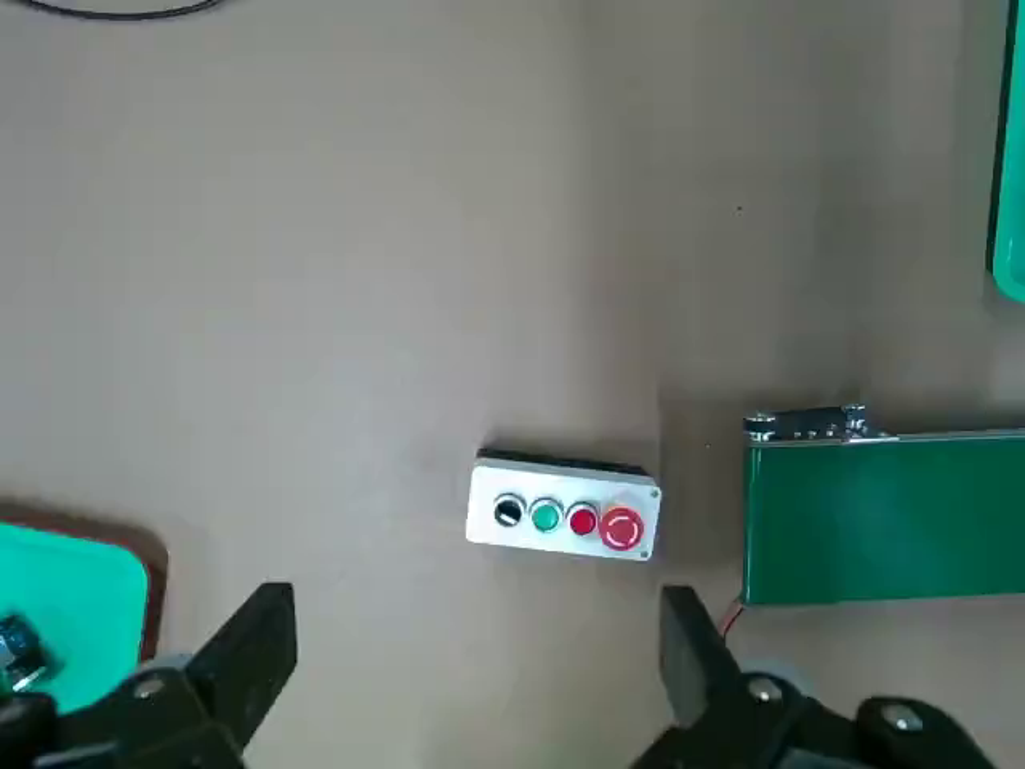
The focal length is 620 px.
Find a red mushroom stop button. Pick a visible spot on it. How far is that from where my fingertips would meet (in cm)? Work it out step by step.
Where the fingertips would meet: at (482, 595), depth: about 15.6 cm
Red mushroom stop button: at (620, 527), depth: about 54.0 cm
Forward = object depth - fingertip depth = 54.0 - 15.6 = 38.4 cm
Right of the fingertips: about 10.0 cm
Down from the fingertips: about 6.6 cm
Distance = sqrt(forward^2 + right^2 + down^2) = sqrt(38.4^2 + 10.0^2 + 6.6^2) = 40.2 cm
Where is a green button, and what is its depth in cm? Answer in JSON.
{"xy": [546, 516], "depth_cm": 54.8}
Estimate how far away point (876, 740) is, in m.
0.087
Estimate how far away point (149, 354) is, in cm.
59.9
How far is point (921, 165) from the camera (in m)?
0.577
